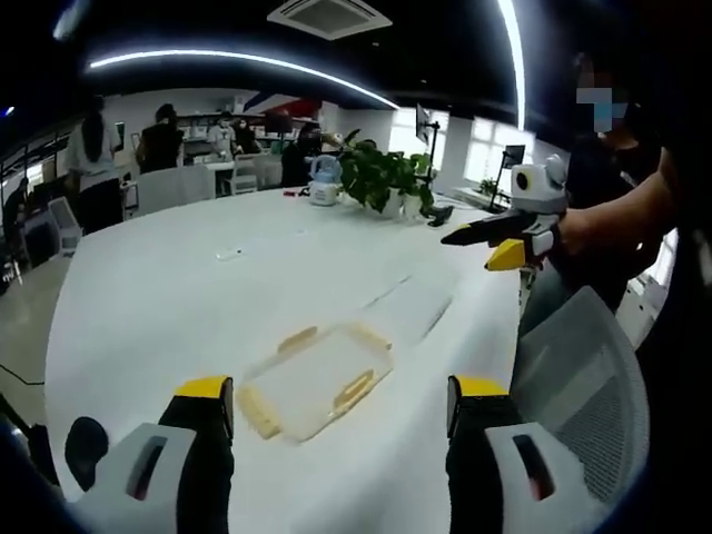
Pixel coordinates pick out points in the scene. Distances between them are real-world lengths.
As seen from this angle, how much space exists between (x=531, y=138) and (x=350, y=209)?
5.904m

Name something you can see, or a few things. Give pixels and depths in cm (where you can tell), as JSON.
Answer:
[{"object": "clear container", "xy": [317, 381]}, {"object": "white desk", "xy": [167, 289], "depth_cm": 33.9}]

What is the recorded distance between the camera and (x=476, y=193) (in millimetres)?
3660

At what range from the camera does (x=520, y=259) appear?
0.655ft

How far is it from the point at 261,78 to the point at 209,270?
5851mm

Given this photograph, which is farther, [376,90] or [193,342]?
[376,90]

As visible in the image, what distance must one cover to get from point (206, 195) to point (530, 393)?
63.76 inches

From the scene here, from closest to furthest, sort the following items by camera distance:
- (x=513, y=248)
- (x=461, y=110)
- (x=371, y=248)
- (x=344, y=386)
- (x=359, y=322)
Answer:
(x=513, y=248) < (x=344, y=386) < (x=359, y=322) < (x=371, y=248) < (x=461, y=110)

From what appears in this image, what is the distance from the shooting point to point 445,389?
253mm

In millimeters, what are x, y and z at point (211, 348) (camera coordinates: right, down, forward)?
(-182, 103, 259)

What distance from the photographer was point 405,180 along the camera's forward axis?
2.622 feet

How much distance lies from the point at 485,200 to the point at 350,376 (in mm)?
3617

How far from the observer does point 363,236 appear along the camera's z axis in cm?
68.5

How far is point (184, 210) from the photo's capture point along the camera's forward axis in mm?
755

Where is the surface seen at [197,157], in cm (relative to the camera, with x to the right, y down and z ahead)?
(-324.4, -238.8, 380.4)

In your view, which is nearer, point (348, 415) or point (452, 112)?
point (348, 415)

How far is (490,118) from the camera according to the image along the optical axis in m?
4.101

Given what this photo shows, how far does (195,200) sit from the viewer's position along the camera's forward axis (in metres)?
1.139
